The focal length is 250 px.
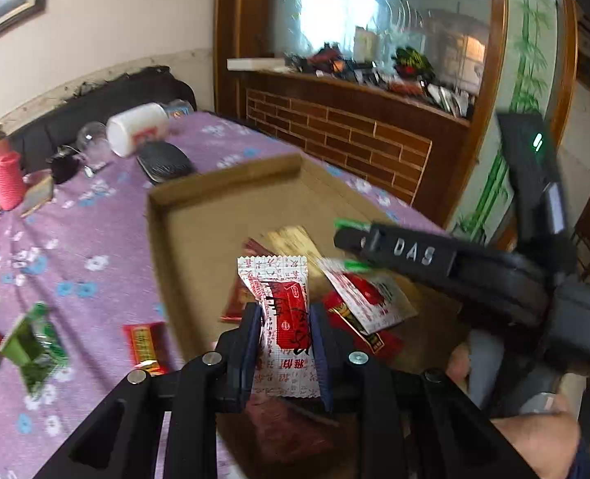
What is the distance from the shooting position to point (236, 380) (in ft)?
0.232

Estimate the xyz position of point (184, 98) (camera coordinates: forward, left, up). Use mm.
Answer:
(1248, 661, 860)

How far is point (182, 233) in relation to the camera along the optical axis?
248mm

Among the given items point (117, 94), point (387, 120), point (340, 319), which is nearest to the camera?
point (340, 319)

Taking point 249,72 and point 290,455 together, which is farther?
point 249,72

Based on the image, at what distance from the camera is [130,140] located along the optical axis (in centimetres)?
36.2

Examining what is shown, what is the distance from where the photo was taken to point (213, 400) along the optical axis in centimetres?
6.3

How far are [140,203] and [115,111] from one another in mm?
1238

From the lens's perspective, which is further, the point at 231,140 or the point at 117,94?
the point at 117,94

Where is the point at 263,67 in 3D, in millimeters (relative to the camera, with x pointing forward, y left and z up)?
(1028, 147, 848)

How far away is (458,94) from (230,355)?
0.922 m

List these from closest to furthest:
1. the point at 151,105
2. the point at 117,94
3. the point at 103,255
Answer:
the point at 103,255, the point at 151,105, the point at 117,94

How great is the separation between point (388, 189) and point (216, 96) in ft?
4.122

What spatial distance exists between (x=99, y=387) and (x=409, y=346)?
0.791ft

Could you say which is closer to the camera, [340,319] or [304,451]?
[304,451]

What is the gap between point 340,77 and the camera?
2.703ft

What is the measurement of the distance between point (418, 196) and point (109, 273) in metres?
0.909

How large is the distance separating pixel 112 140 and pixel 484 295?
0.559m

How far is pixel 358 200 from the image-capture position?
26.9 cm

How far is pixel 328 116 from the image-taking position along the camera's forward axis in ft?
2.899

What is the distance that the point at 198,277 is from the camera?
0.683 feet

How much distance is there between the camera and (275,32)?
1085 mm

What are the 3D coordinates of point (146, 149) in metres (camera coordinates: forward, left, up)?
(0.332, 0.235, 0.145)
